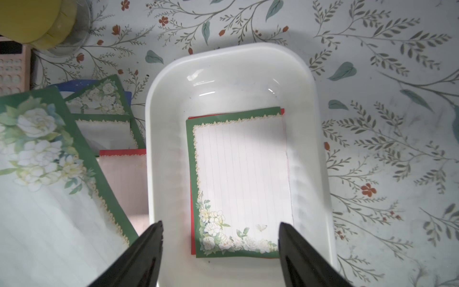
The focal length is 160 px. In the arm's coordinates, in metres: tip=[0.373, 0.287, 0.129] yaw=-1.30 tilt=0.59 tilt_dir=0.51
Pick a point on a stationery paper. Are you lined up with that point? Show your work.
Stationery paper: at (240, 178)
Going straight down, the gripper lands at: (237, 193)
Error right in the image ≈ 0.005 m
Error up in the image ≈ 0.018 m
Image right, in the arm's axes = (cos(yaw), sin(yaw)) = (cos(-1.30), sin(-1.30)) = (0.267, -0.964)
Image up, in the arm's axes = (-sin(yaw), cos(yaw)) = (0.964, 0.267)
Move = error right × image right + error up × image up = 0.005 × (0.267, -0.964) + 0.018 × (0.964, 0.267) = (0.019, 0.000) m
New position = tip + move = (0.373, 0.287) + (0.019, 0.000) = (0.392, 0.287) m
Length of the move = √(0.019² + 0.000²) = 0.019 m
Lined up (within 0.02 m)? 0.019 < 0.02, so yes
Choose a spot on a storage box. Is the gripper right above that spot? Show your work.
Storage box: at (152, 158)
Going straight down, the gripper lands at: (237, 193)
Error right in the image ≈ -0.083 m
Error up in the image ≈ 0.041 m
Image right, in the arm's axes = (cos(yaw), sin(yaw)) = (cos(-1.30), sin(-1.30)) = (0.267, -0.964)
Image up, in the arm's axes = (-sin(yaw), cos(yaw)) = (0.964, 0.267)
Move = error right × image right + error up × image up = -0.083 × (0.267, -0.964) + 0.041 × (0.964, 0.267) = (0.017, 0.091) m
New position = tip + move = (0.373, 0.287) + (0.017, 0.091) = (0.390, 0.378) m
Length of the move = √(0.017² + 0.091²) = 0.093 m
Lined up (within 0.02 m)? 0.093 ≥ 0.02, so no
